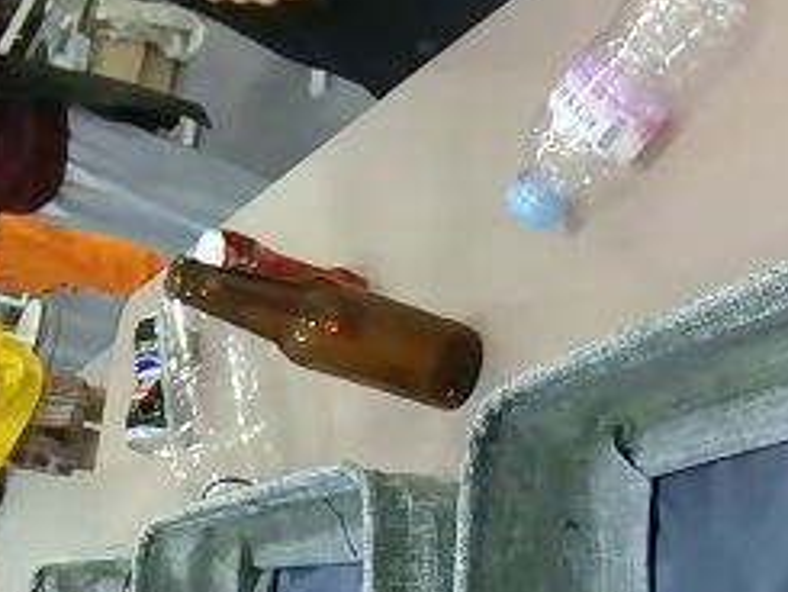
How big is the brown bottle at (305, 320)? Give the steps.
Real size ≈ 19.4 cm
Opposite edges: (165, 278), (476, 371)
Size in pixels = √((476 − 165)² + (371 − 278)²) = 325 px
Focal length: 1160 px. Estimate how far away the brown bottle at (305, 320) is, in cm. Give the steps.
Depth = focal length × real size ÷ size in pixels = 1160 × 19.4 ÷ 325 = 69.2 cm
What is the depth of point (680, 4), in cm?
55.5
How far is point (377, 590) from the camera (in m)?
0.571
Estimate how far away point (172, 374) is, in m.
1.153
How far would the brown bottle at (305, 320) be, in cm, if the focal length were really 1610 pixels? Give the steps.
Depth = focal length × real size ÷ size in pixels = 1610 × 19.4 ÷ 325 = 96.1 cm
